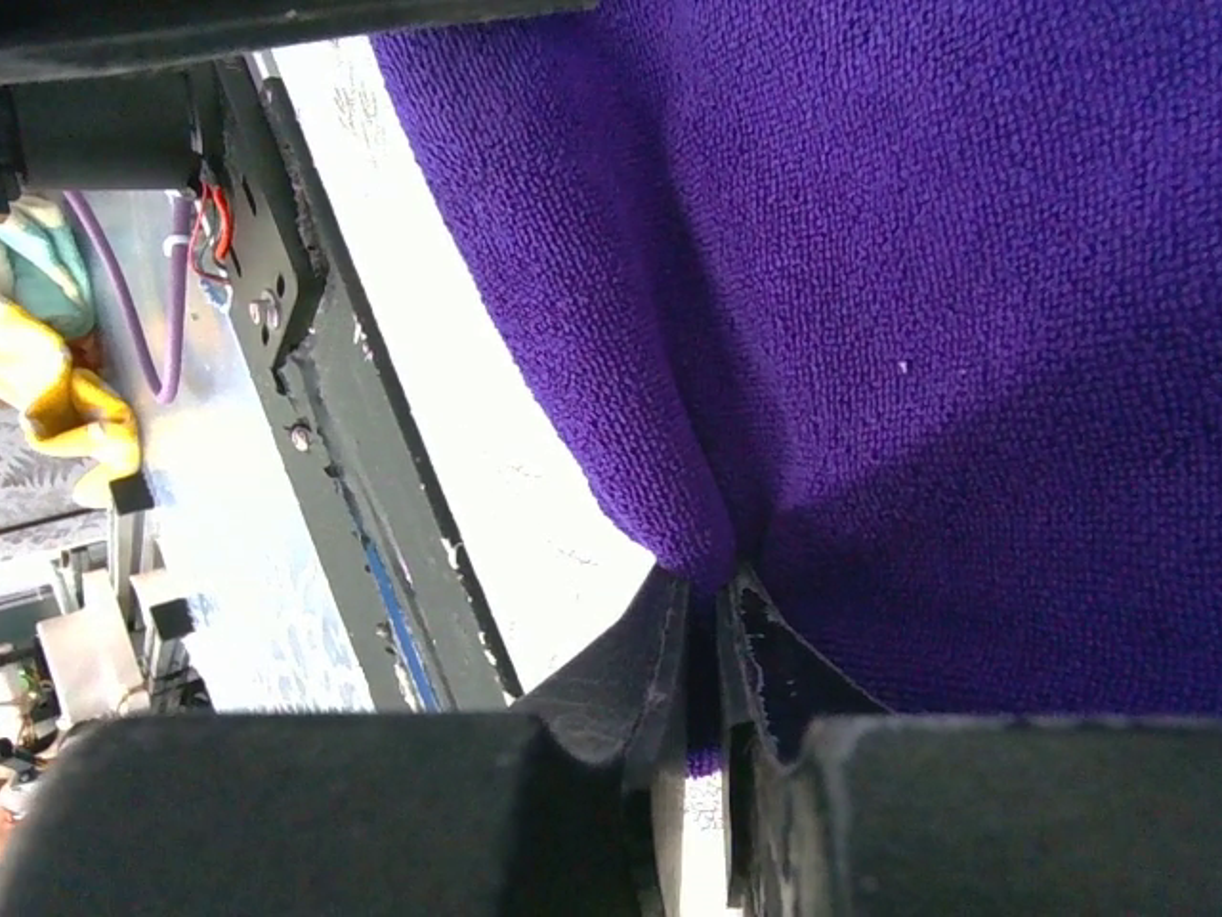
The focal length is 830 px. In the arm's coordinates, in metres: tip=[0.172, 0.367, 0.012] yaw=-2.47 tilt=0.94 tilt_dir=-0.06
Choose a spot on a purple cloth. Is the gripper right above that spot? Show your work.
Purple cloth: pixel (997, 291)
Where the gripper would land: (708, 563)
Offset right in the picture ≈ 0.049 m
Offset up in the picture ≈ 0.052 m
Picture right, in the arm's axes = (cos(yaw), sin(yaw)) = (cos(-2.47), sin(-2.47)) = (-0.783, -0.622)
Picture up, in the arm's axes = (-sin(yaw), cos(yaw)) = (0.622, -0.783)
Move = offset right · picture right + offset up · picture up = 0.049 · (-0.783, -0.622) + 0.052 · (0.622, -0.783) = (-0.006, -0.071) m
Target = tip + move = (0.172, 0.367) + (-0.006, -0.071) = (0.166, 0.296) m
Length of the move = √((-0.006)² + (-0.071)²) = 0.071 m
Lined up (within 0.02 m)? 0.071 ≥ 0.02, so no
